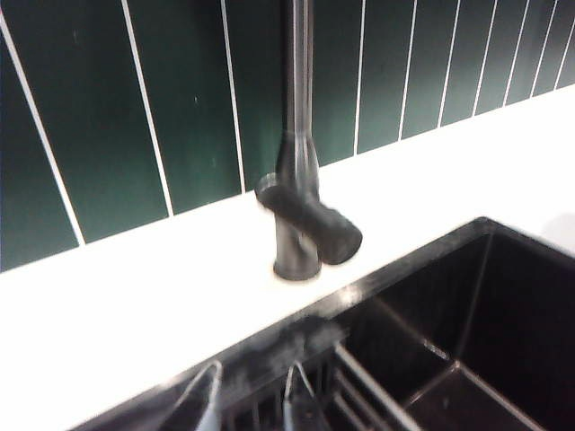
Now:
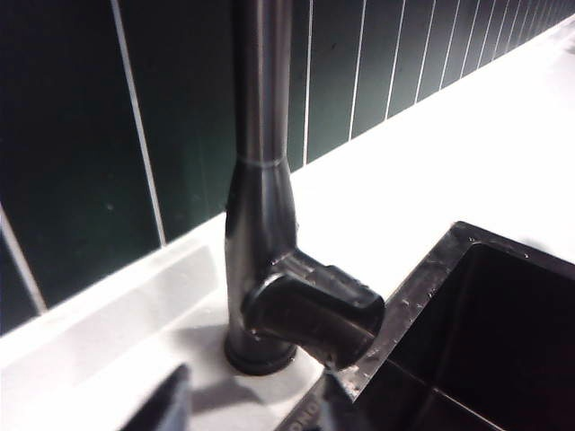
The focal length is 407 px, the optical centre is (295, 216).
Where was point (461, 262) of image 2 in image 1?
[471, 242]
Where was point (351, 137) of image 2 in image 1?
[401, 138]
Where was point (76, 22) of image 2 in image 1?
[204, 51]
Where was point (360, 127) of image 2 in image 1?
[411, 131]
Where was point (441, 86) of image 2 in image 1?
[505, 103]
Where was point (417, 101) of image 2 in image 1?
[475, 114]
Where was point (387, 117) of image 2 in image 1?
[440, 125]
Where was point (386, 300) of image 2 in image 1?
[396, 257]
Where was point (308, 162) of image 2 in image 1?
[358, 153]
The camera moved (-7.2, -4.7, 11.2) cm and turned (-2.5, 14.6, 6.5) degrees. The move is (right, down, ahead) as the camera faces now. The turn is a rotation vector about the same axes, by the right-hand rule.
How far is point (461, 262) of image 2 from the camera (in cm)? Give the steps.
Match in image 1: (471, 242)
Lens distortion: small
Without the rotation = (471, 242) rotated by (2.5, -14.6, -6.5) degrees = (359, 210)
Parallax in x = 359 − 461 = -102 px
Pixels from centre = 359 − 295 = 64 px
Depth = (focal length × move right − pixels from centre × move ahead) / parallax = (407 × (-7.2) − 64 × 11.2) / (-102) = (-2930.4 − 716.8) / (-102) = -3647.2 / (-102) = 35.8 cm
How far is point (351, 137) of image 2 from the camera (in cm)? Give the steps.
Match in image 1: (401, 138)
Lens distortion: small
Without the rotation = (401, 138) rotated by (2.5, -14.6, -6.5) degrees = (285, 116)
Parallax in x = 285 − 351 = -66 px
Pixels from centre = 285 − 295 = -10 px
Depth = (focal length × move right − pixels from centre × move ahead) / parallax = (407 × (-7.2) − (-10) × 11.2) / (-66) = (-2930.4 − (-112)) / (-66) = -2818.4 / (-66) = 42.7 cm
